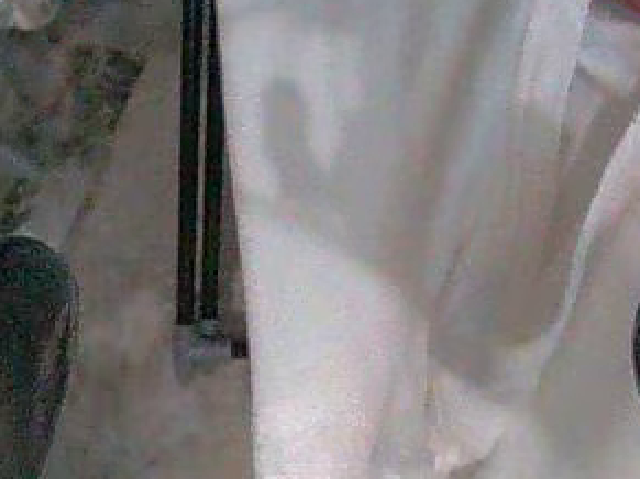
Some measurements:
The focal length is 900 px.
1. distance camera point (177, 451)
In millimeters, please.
Close to 801 mm.
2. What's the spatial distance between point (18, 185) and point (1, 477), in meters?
Somewhere around 0.954 m.
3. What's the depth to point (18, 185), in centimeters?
97.7 cm, roughly.
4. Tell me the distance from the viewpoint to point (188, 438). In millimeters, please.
Approximately 810 mm.
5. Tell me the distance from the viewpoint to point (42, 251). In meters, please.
Looks like 0.096 m.
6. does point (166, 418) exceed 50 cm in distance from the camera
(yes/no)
yes
